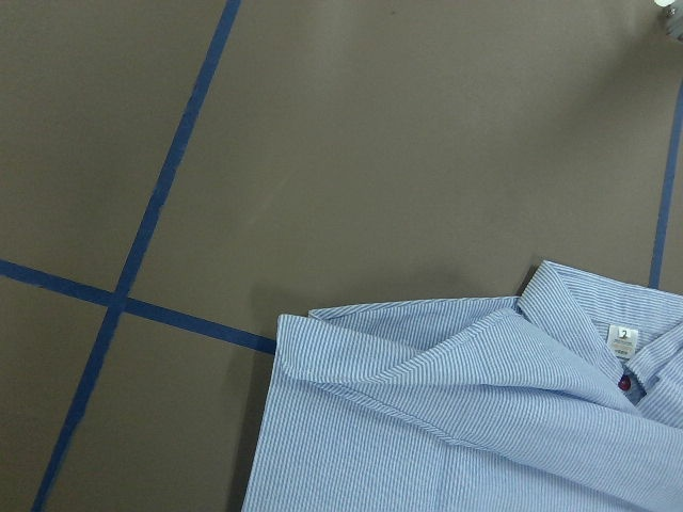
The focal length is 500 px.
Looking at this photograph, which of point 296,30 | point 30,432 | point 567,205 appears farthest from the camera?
point 567,205

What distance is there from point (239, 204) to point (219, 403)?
137mm

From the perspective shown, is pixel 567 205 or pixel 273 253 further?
pixel 567 205

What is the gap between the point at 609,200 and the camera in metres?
0.416

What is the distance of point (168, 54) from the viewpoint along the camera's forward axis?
1.174 ft

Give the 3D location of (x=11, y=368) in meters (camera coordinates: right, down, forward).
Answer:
(-0.207, 0.069, 0.309)

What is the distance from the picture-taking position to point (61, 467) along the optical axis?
0.307 m

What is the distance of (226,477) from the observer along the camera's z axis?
1.065 ft

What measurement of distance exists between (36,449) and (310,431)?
0.169m

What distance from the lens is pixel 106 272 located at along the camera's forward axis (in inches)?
12.92

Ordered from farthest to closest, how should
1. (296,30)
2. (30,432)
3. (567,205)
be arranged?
1. (567,205)
2. (296,30)
3. (30,432)

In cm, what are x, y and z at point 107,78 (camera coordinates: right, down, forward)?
(-16.4, -12.6, 34.7)

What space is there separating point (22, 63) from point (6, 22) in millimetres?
32

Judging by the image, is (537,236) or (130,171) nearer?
(130,171)

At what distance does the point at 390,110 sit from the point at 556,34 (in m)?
0.174

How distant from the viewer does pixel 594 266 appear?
405 millimetres

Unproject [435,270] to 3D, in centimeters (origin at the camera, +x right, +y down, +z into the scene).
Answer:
(7.1, 0.9, 37.5)

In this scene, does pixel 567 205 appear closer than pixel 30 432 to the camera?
No

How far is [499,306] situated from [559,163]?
133 mm

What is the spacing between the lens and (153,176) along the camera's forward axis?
1.126ft

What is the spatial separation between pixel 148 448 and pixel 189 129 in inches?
8.55

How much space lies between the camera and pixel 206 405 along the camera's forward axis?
1.078ft

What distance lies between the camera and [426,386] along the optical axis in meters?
0.329
